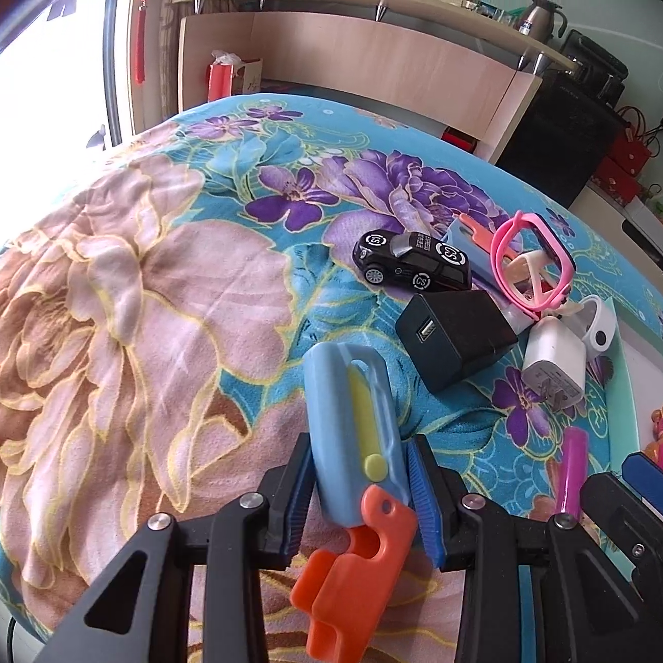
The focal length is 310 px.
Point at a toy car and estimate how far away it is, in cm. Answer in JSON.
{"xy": [419, 261], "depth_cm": 16.4}
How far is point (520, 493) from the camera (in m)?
0.134
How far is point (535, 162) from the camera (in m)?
0.910
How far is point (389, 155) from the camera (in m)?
0.271
